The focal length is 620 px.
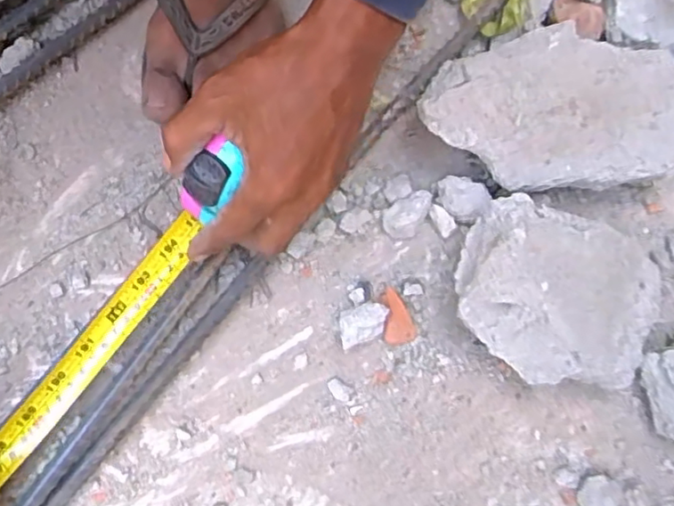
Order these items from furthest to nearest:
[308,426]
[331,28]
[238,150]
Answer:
[308,426]
[238,150]
[331,28]

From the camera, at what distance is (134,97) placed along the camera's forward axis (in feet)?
1.440

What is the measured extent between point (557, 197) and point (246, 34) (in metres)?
0.244

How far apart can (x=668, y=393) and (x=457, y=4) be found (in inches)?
11.89

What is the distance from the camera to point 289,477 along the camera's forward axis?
0.379 meters

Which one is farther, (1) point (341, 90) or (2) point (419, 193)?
(2) point (419, 193)

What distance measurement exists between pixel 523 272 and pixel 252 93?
187 millimetres

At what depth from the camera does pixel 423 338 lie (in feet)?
1.352

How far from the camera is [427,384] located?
40.6 cm

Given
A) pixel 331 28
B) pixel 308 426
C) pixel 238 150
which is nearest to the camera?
pixel 331 28

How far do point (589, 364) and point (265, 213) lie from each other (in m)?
0.207

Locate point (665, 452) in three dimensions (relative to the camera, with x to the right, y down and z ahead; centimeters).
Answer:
(18.9, 11.7, 41.6)

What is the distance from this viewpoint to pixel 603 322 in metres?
0.391

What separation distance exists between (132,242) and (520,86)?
271mm

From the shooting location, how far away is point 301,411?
0.390 meters

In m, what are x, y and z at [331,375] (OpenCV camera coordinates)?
(-0.007, 0.076, 0.397)

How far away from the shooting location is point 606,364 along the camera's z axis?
1.271 feet

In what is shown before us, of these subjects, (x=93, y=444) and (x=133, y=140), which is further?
(x=133, y=140)

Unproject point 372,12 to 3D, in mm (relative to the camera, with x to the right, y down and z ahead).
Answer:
(15, -111, 284)

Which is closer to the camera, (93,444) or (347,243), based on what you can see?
(93,444)

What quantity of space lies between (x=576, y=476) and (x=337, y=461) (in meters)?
0.139

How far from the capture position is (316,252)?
16.48 inches

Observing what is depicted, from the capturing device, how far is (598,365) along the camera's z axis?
1.265ft
